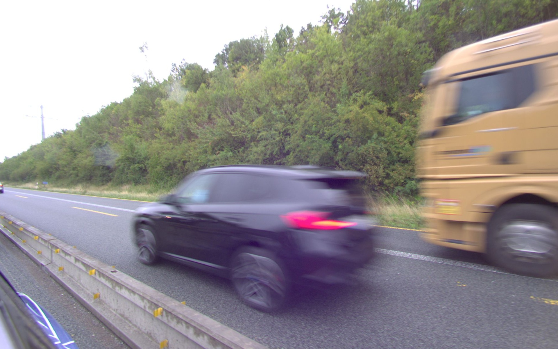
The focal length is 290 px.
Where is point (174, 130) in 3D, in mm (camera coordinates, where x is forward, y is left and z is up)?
(27297, 9452, 3916)

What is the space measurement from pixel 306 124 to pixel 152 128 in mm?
26103

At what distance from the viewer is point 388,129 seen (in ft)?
41.3

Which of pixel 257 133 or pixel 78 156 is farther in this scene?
pixel 78 156

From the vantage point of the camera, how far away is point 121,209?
13.9 m

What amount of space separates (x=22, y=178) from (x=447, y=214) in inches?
3424

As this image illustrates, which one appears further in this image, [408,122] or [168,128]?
[168,128]

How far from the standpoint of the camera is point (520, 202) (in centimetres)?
220

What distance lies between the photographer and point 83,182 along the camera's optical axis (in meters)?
37.9

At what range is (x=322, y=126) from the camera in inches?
553

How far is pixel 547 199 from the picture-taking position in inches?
156

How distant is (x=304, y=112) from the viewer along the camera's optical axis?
15917 millimetres

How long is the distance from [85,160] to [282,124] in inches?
1260

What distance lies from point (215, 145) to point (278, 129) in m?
7.05

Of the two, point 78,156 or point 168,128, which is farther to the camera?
point 78,156

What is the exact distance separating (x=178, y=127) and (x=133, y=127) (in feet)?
40.7

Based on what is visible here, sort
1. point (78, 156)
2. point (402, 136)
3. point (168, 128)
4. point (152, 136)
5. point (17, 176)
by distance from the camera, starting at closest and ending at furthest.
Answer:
point (402, 136) < point (168, 128) < point (152, 136) < point (78, 156) < point (17, 176)

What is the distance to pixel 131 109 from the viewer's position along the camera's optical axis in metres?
39.9

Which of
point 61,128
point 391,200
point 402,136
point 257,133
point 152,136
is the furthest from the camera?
point 61,128

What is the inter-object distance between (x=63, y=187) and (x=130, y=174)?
19294mm

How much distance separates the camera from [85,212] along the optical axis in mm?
13362

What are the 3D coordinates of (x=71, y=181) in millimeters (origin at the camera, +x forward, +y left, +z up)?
(38616, 27109, -1042)

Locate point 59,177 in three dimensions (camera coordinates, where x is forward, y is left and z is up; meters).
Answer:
(46.36, 34.37, -0.65)
